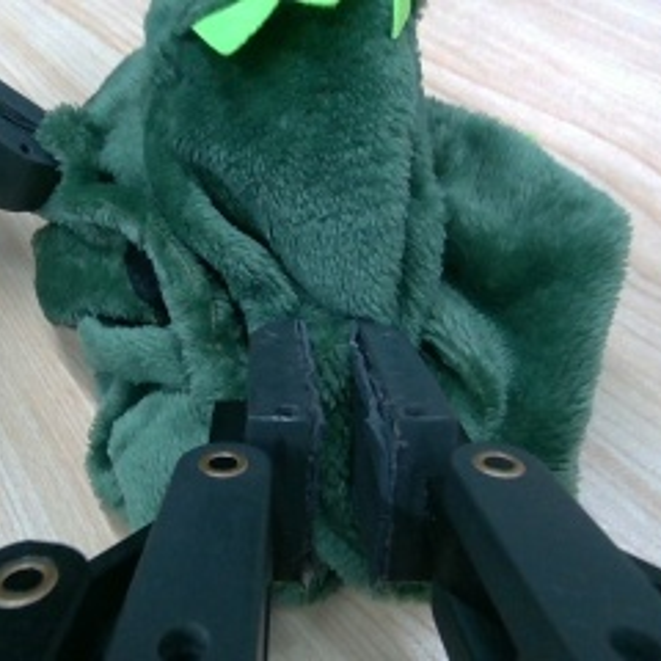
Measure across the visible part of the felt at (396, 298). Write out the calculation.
Actual size ~ 13.7 cm
Opposite edges: (39, 298), (615, 298)
Size in the image = 615 - 39 = 576 px
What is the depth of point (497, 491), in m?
0.062
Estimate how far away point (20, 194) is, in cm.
16.3
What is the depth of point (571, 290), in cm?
11.9
